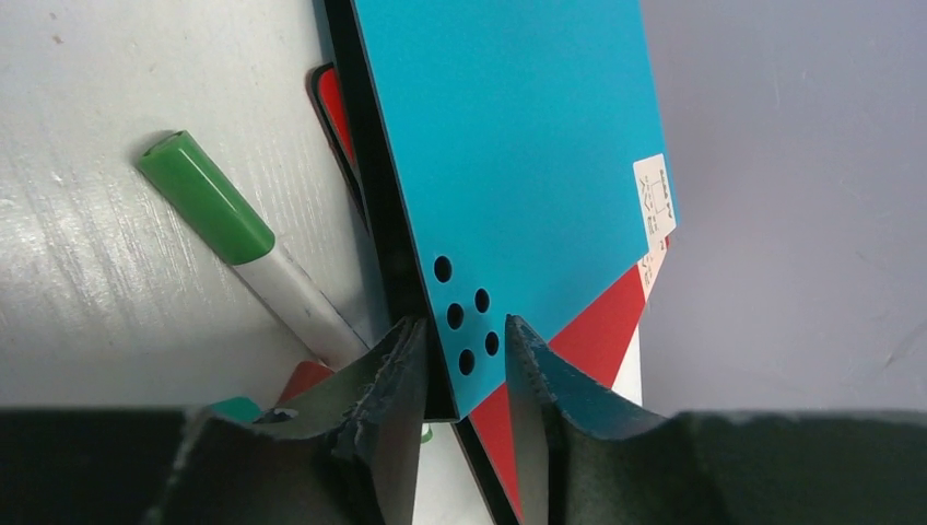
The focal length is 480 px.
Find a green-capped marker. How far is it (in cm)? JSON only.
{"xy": [175, 164], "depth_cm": 9.7}
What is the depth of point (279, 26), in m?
0.12
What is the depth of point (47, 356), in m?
0.09
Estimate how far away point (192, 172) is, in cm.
9.9
